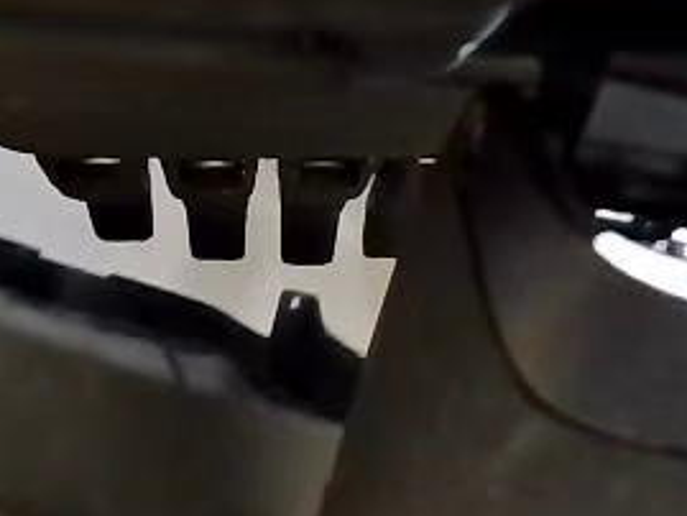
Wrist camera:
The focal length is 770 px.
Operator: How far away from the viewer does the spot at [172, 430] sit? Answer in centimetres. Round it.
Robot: roughly 13 cm
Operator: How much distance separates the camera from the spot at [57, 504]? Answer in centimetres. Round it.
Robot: roughly 14 cm
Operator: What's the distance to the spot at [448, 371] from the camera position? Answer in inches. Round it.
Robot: roughly 3 in
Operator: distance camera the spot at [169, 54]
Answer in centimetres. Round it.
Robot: roughly 6 cm
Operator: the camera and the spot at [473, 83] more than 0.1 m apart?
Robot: nope
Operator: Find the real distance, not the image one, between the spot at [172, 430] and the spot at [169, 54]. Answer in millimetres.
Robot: roughly 85 mm
